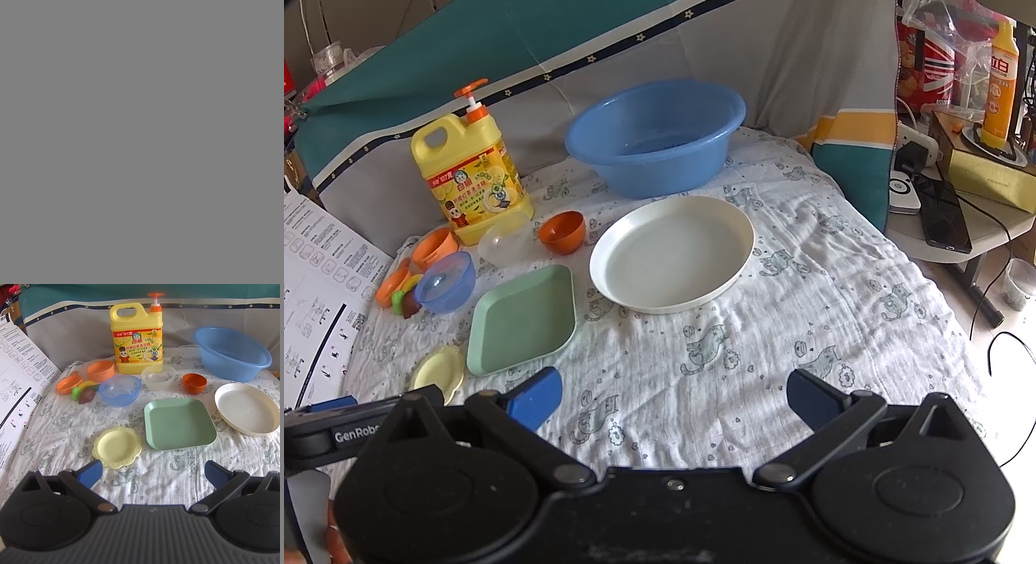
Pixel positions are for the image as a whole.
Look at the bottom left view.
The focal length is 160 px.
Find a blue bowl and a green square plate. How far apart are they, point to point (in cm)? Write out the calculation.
Blue bowl: pixel (120, 390), depth ≈ 41.5 cm
Green square plate: pixel (179, 423), depth ≈ 34.4 cm
Difference in the image plane ≈ 16.9 cm
Depth difference = 41.5 - 34.4 = 7.1 cm
Distance = √(difference in the image plane² + depth difference²) = √(16.9² + 7.1²) = 18.3 cm
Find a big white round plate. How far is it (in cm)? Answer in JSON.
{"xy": [247, 408], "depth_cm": 36.4}
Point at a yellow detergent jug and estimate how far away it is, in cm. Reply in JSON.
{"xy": [138, 342], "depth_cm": 41.7}
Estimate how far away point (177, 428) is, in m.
0.335
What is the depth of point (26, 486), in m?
0.066
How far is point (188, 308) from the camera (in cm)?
47.4
